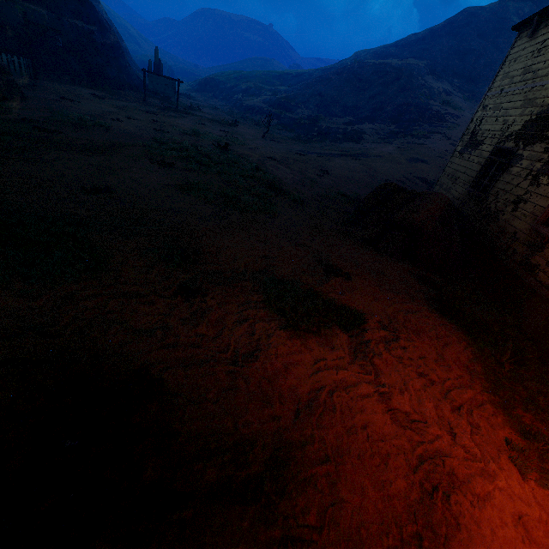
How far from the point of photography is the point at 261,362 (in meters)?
3.46

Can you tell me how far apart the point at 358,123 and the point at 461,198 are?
80.0ft

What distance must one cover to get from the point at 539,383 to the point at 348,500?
4254mm

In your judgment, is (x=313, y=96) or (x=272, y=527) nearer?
(x=272, y=527)

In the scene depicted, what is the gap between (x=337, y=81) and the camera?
3656cm

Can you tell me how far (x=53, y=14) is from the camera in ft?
62.7

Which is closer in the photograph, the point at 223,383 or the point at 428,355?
the point at 223,383

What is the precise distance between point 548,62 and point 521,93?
2.82 ft

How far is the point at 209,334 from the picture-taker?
12.0ft

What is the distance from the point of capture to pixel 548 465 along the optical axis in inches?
129

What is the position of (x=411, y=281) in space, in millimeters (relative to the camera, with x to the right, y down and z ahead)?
(3318, 177, 6656)

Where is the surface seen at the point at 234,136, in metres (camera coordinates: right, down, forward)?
(-2.61, -9.01, 17.97)

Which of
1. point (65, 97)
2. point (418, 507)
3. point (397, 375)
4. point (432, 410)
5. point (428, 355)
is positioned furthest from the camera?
point (65, 97)

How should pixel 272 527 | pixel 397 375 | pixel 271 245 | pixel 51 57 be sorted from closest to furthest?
pixel 272 527 < pixel 397 375 < pixel 271 245 < pixel 51 57

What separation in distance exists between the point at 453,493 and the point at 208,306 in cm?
352

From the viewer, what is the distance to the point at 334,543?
2176mm

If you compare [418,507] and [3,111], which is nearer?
[418,507]

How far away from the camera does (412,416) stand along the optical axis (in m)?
3.39

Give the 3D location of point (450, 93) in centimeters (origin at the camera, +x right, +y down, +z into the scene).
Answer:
(2059, -2119, 3206)

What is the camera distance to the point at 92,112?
43.2 ft

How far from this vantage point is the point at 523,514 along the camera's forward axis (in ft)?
9.01

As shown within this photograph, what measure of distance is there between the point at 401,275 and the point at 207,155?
31.9 ft

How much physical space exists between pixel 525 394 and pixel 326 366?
3263mm
